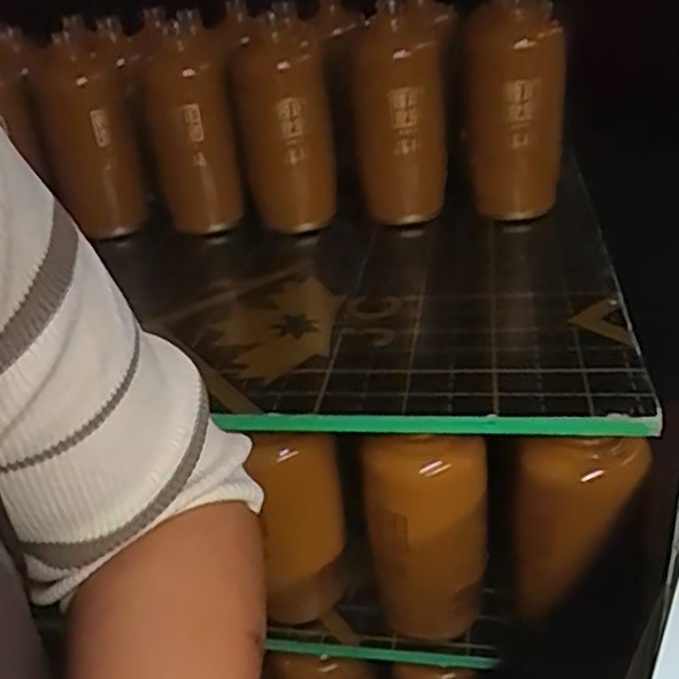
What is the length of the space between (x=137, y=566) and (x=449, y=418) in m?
0.215

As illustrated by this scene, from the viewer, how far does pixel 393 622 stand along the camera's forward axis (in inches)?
20.74

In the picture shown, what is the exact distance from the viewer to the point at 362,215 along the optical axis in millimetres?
772

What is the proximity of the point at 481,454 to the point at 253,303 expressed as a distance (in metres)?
0.228

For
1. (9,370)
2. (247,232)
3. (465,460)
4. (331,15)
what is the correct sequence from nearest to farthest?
(9,370), (465,460), (247,232), (331,15)

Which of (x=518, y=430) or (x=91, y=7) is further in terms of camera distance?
(x=91, y=7)

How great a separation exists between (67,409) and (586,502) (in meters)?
0.331

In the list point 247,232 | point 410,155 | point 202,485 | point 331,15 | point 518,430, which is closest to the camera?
point 202,485

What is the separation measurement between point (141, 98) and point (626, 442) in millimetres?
580

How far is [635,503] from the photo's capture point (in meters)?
0.455

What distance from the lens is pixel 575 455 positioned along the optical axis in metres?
0.460

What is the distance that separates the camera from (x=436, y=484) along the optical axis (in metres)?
0.486

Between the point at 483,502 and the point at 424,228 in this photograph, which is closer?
the point at 483,502

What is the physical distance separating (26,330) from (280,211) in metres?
0.553

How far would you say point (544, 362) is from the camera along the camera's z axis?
1.589ft

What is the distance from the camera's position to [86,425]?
254mm

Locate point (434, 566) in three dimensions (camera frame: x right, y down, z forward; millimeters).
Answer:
(62, 148, 492)

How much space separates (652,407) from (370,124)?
18.18 inches

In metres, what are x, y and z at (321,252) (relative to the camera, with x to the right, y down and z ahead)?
(-0.017, -0.082, 0.712)

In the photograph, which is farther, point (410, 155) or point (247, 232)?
point (247, 232)

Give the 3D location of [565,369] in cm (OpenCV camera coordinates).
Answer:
(14.0, 1.8, 46.8)

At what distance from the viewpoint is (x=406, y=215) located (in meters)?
0.774

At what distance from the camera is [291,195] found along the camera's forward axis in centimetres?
74.0
